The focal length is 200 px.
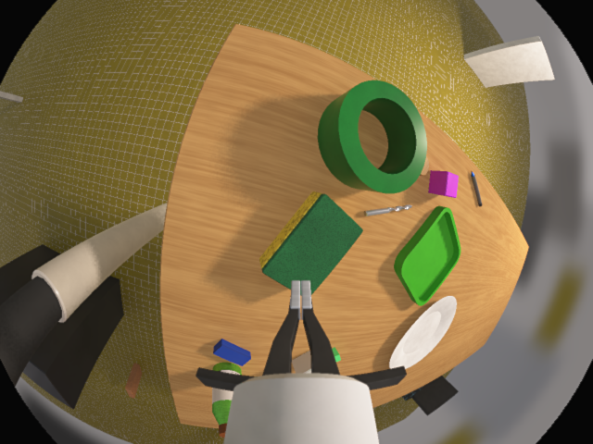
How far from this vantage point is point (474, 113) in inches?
44.79

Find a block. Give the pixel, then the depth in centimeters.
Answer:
[232,352], 21.3 centimeters

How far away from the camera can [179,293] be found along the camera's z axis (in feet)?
0.63

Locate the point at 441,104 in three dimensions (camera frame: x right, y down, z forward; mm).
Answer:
(1026, -836, 1006)

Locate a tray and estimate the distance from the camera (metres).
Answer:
(429,255), 0.284 metres

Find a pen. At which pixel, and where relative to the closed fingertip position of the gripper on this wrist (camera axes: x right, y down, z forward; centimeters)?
(475, 189), offset (35.8, -11.3, 15.2)

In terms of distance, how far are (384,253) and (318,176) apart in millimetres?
142

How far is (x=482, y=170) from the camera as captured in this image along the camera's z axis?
1.29 m

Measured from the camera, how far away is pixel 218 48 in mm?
628

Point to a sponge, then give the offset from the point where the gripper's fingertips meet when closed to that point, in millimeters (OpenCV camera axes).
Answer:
[310, 243], offset (10, -27, 46)

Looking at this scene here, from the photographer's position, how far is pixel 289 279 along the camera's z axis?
0.19 metres

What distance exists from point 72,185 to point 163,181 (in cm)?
58.1

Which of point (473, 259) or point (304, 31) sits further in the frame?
point (304, 31)

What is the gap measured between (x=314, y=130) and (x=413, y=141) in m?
0.11

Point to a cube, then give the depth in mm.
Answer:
(443,183), 228 mm

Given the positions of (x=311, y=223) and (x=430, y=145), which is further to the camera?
(x=430, y=145)

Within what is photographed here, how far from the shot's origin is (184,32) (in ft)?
1.81

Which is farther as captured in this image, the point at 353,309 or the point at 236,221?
the point at 353,309

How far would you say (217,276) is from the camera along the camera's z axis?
0.20m

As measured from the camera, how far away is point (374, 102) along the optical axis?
6.73 inches

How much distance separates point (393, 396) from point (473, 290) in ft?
1.38

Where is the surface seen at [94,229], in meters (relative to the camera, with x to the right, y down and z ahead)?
(-0.983, 0.038, 0.642)

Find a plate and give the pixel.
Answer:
(424, 333)
